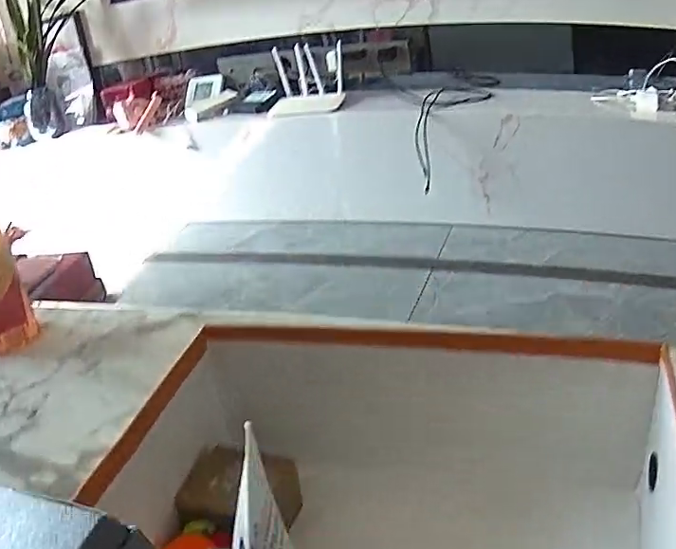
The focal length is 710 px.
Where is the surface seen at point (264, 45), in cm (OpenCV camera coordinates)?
(-20.4, -69.5, 205.5)

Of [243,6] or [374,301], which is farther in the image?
[243,6]

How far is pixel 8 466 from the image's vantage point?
0.540 metres

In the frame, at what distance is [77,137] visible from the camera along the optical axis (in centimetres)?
211.4

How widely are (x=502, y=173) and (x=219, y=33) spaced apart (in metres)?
0.956

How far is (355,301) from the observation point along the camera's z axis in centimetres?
156.8

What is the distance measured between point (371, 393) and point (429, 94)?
152.7 centimetres

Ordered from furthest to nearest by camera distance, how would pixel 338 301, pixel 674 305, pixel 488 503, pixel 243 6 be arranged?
pixel 243 6, pixel 338 301, pixel 674 305, pixel 488 503

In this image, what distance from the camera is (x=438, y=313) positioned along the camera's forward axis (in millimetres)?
1478

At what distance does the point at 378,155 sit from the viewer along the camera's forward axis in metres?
1.840

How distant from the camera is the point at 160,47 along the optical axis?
2.156m

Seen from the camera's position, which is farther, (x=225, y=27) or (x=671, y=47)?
(x=225, y=27)

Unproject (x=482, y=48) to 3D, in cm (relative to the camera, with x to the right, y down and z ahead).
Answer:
(41.6, -65.4, 194.2)

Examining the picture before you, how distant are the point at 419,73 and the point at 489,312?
0.881 meters

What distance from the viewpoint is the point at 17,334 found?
2.387ft

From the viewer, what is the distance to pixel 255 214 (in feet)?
6.722

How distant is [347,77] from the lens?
6.526ft

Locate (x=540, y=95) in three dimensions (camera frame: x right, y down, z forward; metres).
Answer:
(0.542, -0.490, 1.810)

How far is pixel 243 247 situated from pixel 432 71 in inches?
29.89

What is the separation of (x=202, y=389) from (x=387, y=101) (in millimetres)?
1500

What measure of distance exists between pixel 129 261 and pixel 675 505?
1.857 metres

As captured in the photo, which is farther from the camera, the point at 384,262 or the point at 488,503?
the point at 384,262

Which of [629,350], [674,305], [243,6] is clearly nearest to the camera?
[629,350]
